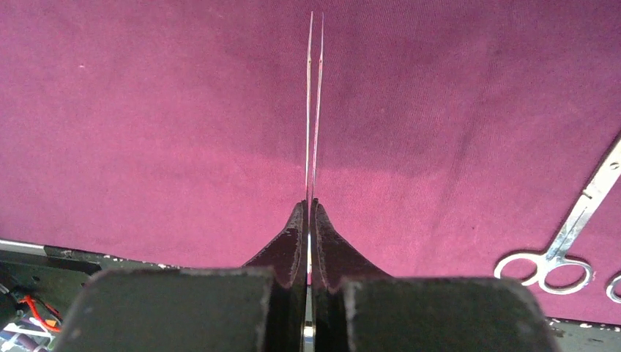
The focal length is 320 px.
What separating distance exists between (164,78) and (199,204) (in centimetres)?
7.7

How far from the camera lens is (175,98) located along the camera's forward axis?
0.162m

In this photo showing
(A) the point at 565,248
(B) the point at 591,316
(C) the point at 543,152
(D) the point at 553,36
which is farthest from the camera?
(B) the point at 591,316

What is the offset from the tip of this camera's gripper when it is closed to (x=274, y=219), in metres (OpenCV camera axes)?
(-0.022, 0.010, 0.045)

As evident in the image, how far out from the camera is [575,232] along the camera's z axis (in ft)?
0.561

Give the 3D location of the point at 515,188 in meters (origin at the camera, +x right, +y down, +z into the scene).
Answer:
(0.105, 0.007, 0.163)

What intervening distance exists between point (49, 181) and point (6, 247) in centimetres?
9.4

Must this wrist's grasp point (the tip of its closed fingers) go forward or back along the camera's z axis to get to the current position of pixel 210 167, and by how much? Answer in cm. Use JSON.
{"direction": "forward", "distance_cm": 3.1}

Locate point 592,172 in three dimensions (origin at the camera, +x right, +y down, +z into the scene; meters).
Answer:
(0.136, -0.002, 0.153)

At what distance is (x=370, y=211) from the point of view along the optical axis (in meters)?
0.182

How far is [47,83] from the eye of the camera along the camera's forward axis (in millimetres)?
166

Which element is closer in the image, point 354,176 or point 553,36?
point 553,36

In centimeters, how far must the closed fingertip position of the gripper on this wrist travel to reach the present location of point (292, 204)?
3.9

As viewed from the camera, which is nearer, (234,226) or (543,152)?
(543,152)

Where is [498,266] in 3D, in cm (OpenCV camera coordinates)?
(11.2, 5.5, 18.9)

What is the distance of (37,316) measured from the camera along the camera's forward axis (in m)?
0.269

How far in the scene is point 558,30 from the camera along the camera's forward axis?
0.409ft

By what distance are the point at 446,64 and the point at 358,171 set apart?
66 millimetres

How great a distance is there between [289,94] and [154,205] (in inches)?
4.64

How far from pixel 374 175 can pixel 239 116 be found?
77 millimetres

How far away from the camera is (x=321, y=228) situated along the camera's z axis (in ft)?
0.361

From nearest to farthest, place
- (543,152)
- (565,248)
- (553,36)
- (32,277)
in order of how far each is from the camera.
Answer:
(553,36) < (543,152) < (565,248) < (32,277)

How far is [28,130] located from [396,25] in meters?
0.212

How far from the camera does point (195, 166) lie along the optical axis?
182 mm

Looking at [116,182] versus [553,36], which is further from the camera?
[116,182]

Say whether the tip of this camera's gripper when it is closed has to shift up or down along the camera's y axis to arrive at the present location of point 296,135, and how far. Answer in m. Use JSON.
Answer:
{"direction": "up", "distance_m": 0.038}

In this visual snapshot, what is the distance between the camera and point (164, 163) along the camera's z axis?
18.4cm
